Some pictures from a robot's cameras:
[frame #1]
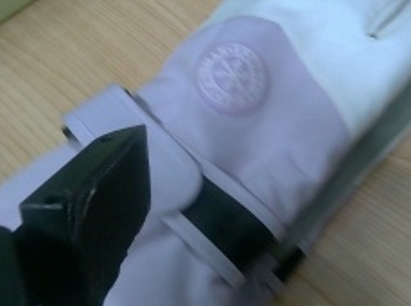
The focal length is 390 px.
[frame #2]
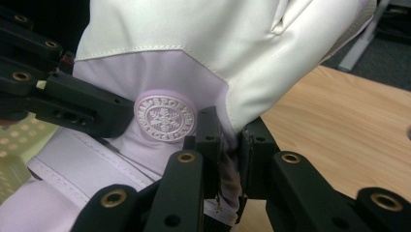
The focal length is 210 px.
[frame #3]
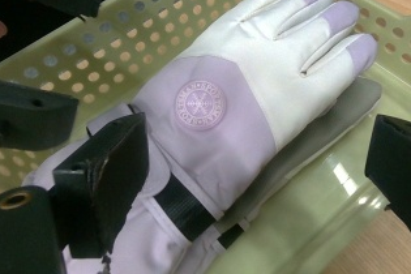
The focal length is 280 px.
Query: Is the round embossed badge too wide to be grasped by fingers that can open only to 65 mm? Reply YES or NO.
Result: NO.
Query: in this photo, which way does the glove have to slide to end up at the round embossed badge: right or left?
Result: Left.
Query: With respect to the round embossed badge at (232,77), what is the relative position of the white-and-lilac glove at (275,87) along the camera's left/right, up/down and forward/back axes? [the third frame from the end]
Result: 17 mm right, 3 mm down and 4 mm forward.
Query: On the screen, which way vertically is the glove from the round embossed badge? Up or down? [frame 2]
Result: Up.
